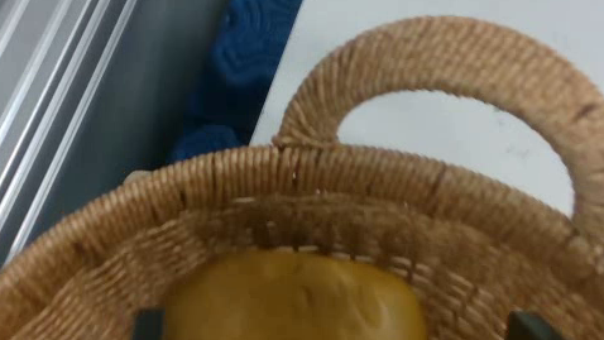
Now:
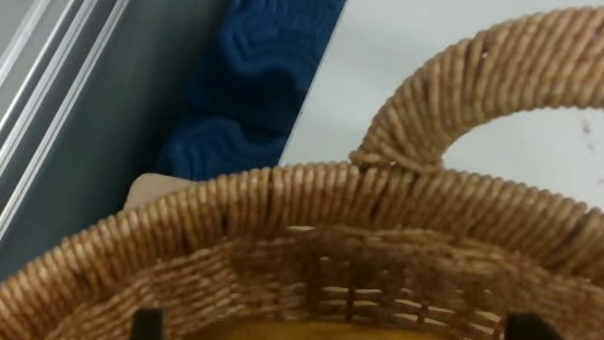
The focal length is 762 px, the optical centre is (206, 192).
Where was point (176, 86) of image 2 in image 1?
[181, 100]
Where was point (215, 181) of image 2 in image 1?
[172, 166]
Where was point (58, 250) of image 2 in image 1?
[59, 226]
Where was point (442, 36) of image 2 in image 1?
hidden
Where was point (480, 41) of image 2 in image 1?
[348, 47]
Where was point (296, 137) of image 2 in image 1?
[257, 133]
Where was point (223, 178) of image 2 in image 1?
[178, 163]
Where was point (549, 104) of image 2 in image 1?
[391, 89]
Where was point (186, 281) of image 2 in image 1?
[162, 248]
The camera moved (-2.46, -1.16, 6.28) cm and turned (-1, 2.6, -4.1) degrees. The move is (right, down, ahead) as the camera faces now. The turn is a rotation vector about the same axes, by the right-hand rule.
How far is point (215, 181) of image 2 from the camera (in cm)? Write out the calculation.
Match in image 1: (172, 166)
Lens distortion: small
Corrected for the turn = (172, 166) rotated by (1, -2.6, 4.1) degrees = (140, 149)
Shift in x = 140 - 215 = -75 px
Pixels from centre = 140 - 206 = -66 px
Depth = (focal length * move right - pixels from centre * move ahead) / shift = (762 * (-2.46) - (-66) * 6.28) / (-75) = (-1874.52 - (-414.48)) / (-75) = -1460.04 / (-75) = 19.5 cm
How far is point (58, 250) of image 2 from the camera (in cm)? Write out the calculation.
Match in image 1: (59, 226)
Lens distortion: small
Corrected for the turn = (59, 226) rotated by (1, -2.6, 4.1) degrees = (21, 201)
Shift in y = 201 - 250 = -49 px
Pixels from centre = 201 - 192 = 9 px
Depth = (focal length * move down - pixels from centre * move ahead) / shift = (762 * (-1.16) - 9 * 6.28) / (-49) = (-883.92 - 56.52) / (-49) = -940.44 / (-49) = 19.2 cm
